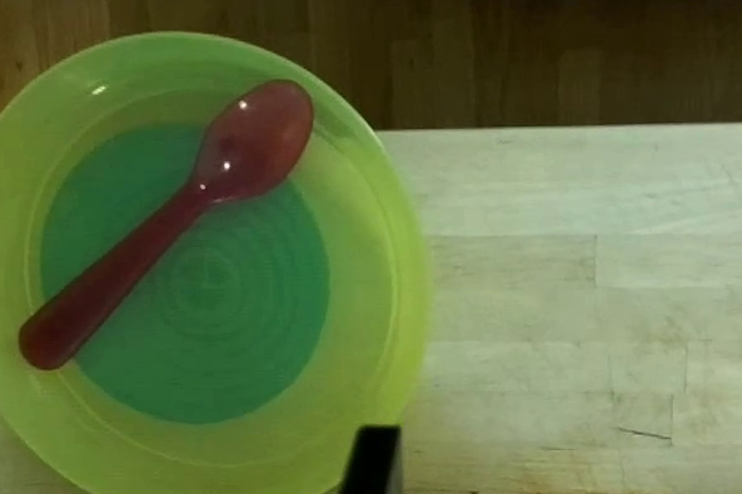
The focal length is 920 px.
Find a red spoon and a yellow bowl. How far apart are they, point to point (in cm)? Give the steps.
Red spoon: at (164, 231), depth ~ 35.7 cm
Yellow bowl: at (372, 284), depth ~ 35.9 cm
Gap in the image plane ~ 8.3 cm
Depth gap = 35.9 - 35.7 = 0.2 cm
Straight-line distance = sqrt(gap in the image plane**2 + depth gap**2) = sqrt(8.3**2 + 0.2**2) = 8.3 cm
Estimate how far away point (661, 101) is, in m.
1.232
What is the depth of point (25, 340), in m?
0.362
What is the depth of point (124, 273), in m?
0.361
